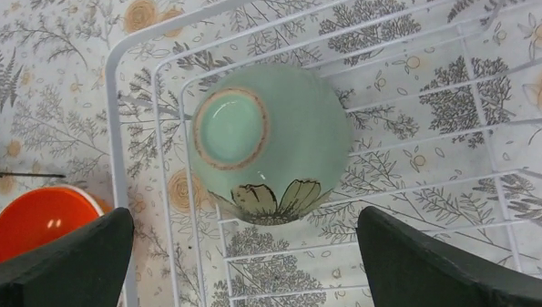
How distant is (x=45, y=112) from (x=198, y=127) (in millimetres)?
265

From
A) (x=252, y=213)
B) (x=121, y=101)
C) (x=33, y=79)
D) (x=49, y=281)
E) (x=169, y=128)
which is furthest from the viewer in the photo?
(x=33, y=79)

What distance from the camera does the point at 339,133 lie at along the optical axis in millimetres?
260

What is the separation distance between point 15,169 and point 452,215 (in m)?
0.434

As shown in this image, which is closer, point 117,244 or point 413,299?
point 413,299

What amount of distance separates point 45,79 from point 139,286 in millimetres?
253

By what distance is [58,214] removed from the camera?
1.090ft

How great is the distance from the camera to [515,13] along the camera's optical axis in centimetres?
27.8

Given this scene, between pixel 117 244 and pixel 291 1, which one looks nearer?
pixel 117 244

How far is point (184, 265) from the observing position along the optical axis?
0.336 meters

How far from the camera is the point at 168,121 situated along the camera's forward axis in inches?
14.21

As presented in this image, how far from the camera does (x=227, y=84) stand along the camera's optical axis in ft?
0.849

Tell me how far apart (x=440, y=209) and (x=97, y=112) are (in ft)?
1.062

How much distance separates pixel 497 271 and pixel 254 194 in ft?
0.557

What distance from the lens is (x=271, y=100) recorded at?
0.782 feet

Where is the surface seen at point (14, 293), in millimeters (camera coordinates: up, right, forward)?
(-27, -49, 71)

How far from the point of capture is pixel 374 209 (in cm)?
13.9

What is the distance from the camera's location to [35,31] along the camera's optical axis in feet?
1.435

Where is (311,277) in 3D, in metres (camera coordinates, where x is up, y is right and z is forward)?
(-0.094, 0.031, 0.299)

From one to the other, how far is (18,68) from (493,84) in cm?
47.4

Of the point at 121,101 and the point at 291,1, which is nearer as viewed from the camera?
the point at 291,1

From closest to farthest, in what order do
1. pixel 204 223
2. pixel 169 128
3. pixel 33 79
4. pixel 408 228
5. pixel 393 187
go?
pixel 408 228, pixel 393 187, pixel 204 223, pixel 169 128, pixel 33 79

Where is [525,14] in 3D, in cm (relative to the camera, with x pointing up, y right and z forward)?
(9.3, 17.0, 27.6)
